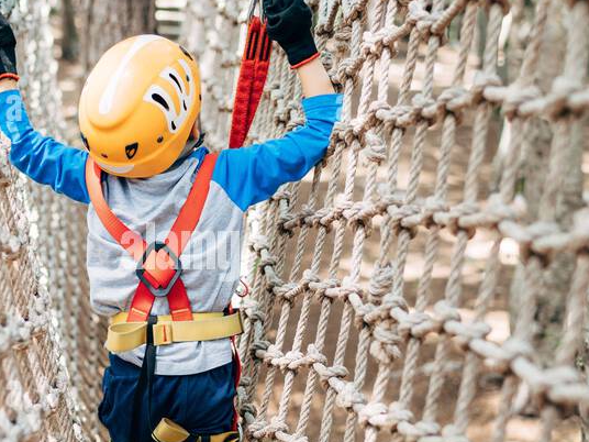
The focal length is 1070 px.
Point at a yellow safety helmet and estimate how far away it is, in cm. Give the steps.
Location: (141, 106)
Endpoints: (117, 174), (164, 37)
Apparent size = sqrt((164 - 117)^2 + (174 - 37)^2) = 145 px
Physical size ≈ 25.0 cm
Distance = focal length * physical size / apparent size = 1070 * 25.0 / 145 = 184.5 cm
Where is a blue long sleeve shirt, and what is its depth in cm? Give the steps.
Location: (165, 207)
Endpoints: (13, 164), (299, 178)
Apparent size = sqrt((299 - 13)^2 + (178 - 164)^2) = 286 px
Physical size ≈ 51.9 cm
Distance = focal length * physical size / apparent size = 1070 * 51.9 / 286 = 194.2 cm
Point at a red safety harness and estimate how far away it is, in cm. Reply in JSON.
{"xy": [143, 305], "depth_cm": 196.8}
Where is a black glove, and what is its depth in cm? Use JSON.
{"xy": [288, 19], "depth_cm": 186.3}
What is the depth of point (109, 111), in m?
1.817
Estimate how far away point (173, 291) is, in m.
1.949
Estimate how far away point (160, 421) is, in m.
1.978
